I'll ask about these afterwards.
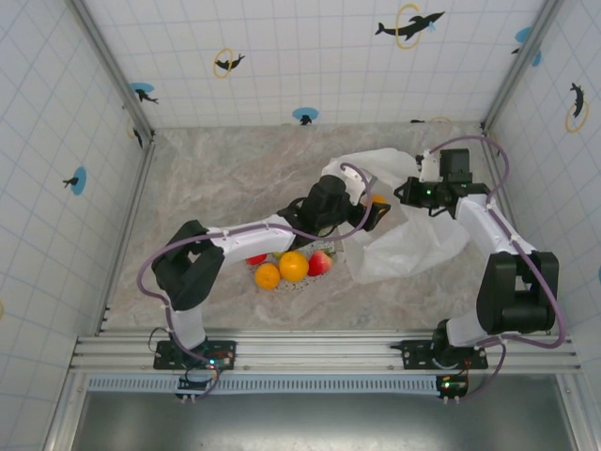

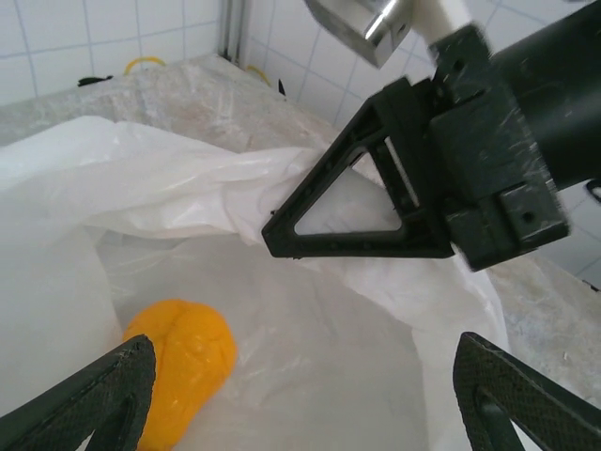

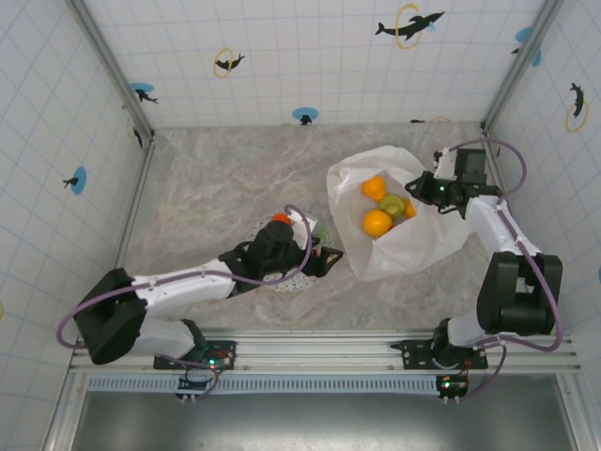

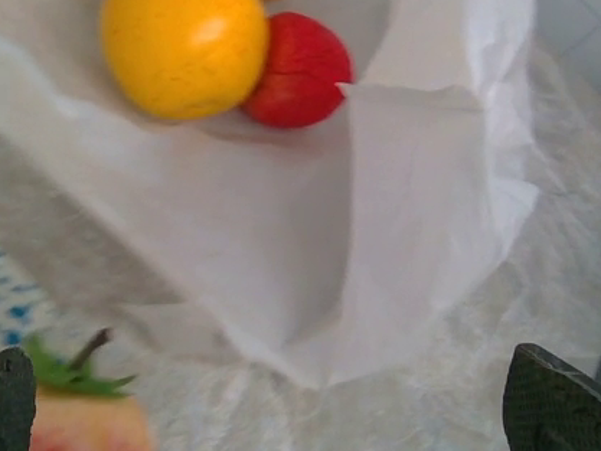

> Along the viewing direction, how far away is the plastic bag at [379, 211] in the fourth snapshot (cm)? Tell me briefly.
Roughly 21.1 cm from the viewpoint.
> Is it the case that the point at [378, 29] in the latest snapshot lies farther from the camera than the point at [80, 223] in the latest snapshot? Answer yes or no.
Yes.
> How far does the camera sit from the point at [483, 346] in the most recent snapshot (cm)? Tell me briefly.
About 32.1 cm from the camera.
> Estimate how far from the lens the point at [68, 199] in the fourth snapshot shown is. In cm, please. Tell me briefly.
That's 24.4 cm.
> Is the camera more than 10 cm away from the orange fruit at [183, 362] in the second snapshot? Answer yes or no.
Yes.
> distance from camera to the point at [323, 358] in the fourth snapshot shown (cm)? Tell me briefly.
Maybe 26.6 cm.
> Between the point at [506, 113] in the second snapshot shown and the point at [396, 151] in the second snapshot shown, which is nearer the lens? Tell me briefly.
The point at [506, 113] in the second snapshot shown is in front.
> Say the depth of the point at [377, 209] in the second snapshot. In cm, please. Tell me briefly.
The depth is 15.9 cm.
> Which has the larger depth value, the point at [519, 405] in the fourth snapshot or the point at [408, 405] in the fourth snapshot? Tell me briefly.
The point at [408, 405] in the fourth snapshot.
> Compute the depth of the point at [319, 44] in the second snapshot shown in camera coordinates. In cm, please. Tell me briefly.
I'd estimate 56.0 cm.
